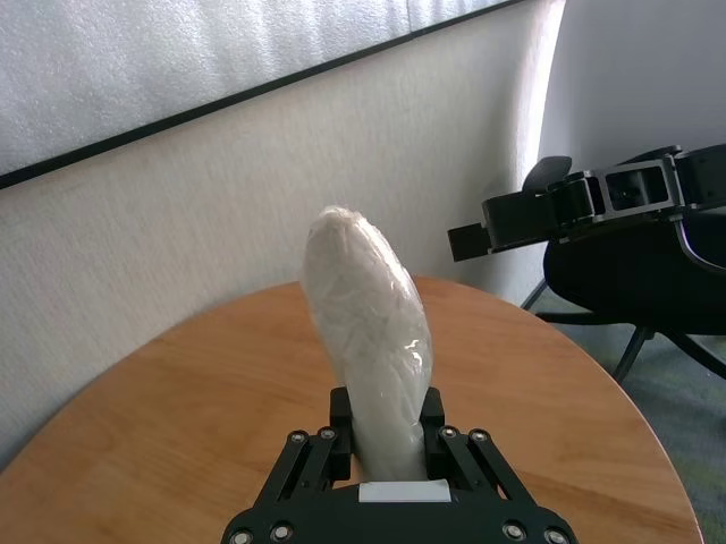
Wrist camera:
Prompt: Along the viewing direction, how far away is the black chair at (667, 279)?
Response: 90.9 cm

